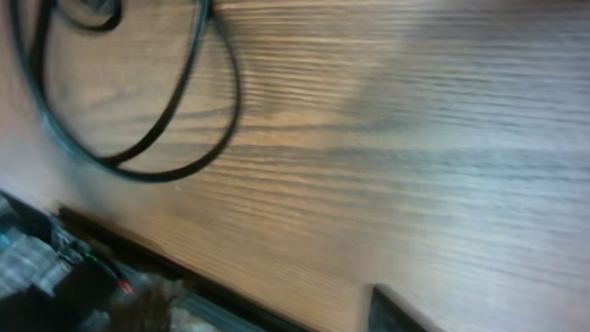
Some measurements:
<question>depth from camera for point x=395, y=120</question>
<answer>14 cm.</answer>
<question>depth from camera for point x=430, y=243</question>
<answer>17 cm.</answer>
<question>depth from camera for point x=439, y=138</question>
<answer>14 cm.</answer>
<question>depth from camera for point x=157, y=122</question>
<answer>23 cm.</answer>
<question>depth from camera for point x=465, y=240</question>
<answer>16 cm.</answer>
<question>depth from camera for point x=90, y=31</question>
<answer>21 cm.</answer>
